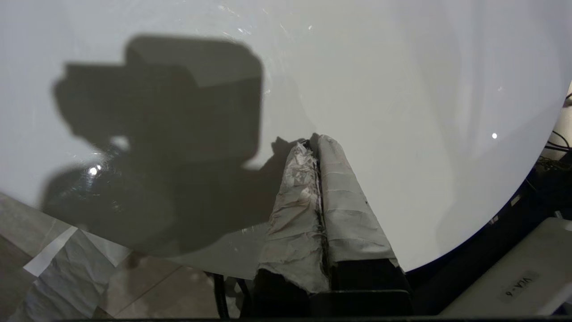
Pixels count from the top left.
more distant of the spot at (154, 302) / the spot at (68, 233): the spot at (154, 302)
farther from camera (the spot at (79, 305) vs the spot at (134, 267)): the spot at (134, 267)
distance from camera to the spot at (197, 289): 62cm
the spot at (79, 305) to the spot at (102, 269) dist: 7cm
Euclidean the spot at (134, 267)–the spot at (197, 289): 14cm
3D distance between the spot at (154, 302) and the spot at (68, 233): 22cm
closer: the spot at (153, 293) or the spot at (102, 269): the spot at (102, 269)
